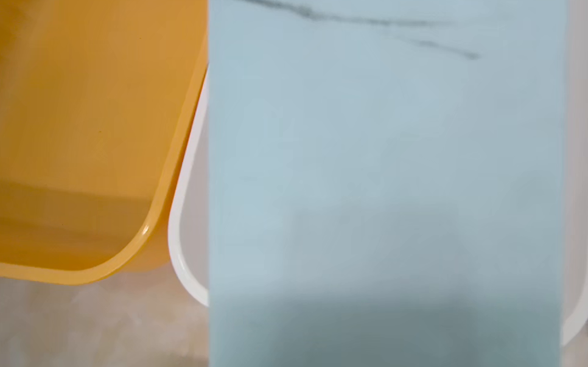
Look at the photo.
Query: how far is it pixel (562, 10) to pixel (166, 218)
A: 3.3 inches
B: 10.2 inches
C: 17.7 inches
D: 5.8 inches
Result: B
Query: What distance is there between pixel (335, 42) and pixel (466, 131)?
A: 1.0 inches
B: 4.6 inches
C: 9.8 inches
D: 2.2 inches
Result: A
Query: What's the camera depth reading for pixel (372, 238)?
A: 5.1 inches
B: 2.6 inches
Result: B
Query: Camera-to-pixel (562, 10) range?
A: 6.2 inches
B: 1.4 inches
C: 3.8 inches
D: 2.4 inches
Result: D
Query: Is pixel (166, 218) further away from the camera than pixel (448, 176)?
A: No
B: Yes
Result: B
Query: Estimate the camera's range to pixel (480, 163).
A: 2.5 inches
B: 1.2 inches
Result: A
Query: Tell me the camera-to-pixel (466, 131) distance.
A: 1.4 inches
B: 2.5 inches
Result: B
